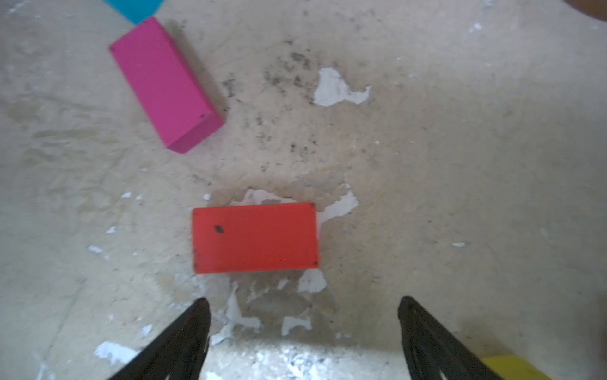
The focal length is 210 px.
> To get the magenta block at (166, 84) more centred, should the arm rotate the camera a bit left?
yes
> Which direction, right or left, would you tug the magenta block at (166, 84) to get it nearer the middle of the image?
right
